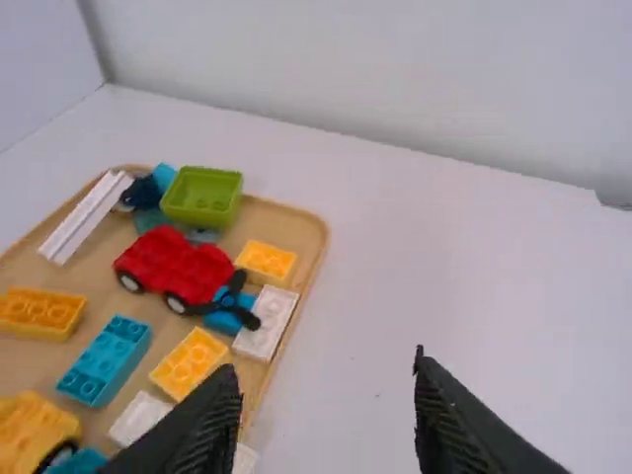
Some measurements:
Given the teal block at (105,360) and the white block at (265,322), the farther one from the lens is the white block.
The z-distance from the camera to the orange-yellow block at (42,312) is 295mm.
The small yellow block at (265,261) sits 343mm from the camera.
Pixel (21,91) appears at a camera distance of 467mm.
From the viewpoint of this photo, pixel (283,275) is 336mm away.
